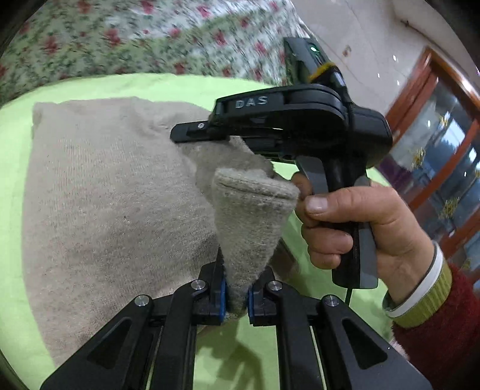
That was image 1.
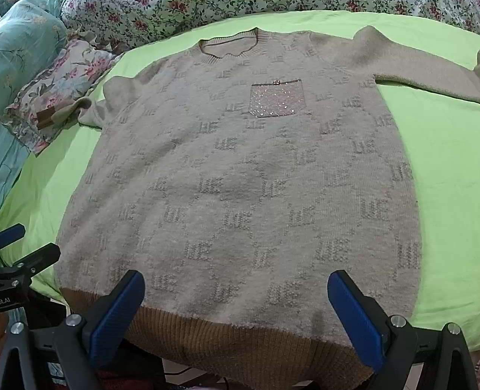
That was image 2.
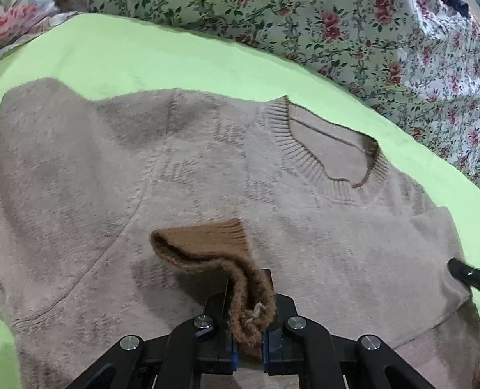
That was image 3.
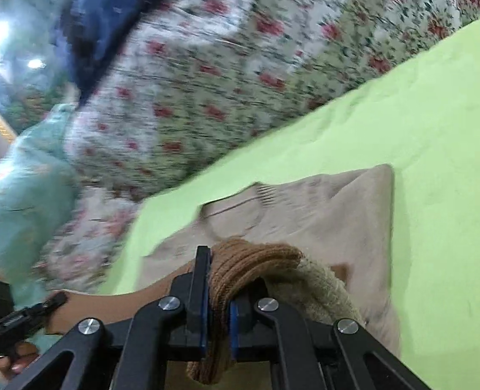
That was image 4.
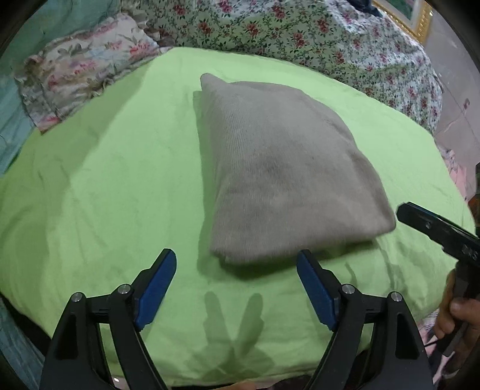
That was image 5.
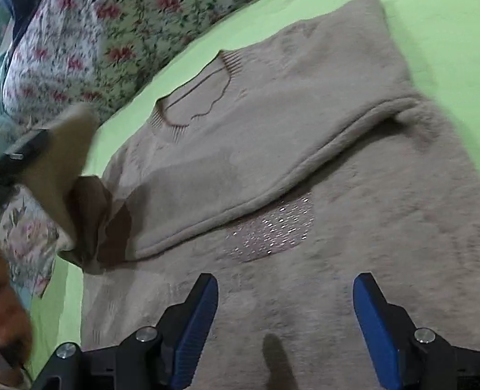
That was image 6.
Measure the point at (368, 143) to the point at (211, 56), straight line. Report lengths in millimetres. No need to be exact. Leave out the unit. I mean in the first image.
478
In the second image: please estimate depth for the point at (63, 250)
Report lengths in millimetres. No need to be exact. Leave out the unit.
238
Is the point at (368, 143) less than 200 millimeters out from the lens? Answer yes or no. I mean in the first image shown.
yes
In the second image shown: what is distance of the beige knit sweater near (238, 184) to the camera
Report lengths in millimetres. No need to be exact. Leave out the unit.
235
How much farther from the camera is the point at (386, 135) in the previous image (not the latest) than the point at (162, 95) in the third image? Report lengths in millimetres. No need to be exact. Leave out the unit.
200
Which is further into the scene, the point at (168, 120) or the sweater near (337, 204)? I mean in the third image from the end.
point at (168, 120)
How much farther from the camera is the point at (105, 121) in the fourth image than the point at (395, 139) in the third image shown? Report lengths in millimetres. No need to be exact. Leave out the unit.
230
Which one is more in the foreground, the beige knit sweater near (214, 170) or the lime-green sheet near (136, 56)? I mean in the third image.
beige knit sweater
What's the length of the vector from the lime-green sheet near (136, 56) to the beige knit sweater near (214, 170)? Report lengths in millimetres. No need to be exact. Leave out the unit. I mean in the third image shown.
176
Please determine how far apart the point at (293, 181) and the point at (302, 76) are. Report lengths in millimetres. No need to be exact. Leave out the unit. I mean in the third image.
224
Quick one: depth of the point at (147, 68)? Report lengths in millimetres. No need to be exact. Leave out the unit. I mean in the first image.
313
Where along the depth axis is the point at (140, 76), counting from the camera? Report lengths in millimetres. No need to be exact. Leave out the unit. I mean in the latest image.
562
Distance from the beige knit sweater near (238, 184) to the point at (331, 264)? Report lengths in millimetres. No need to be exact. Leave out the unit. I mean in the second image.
122
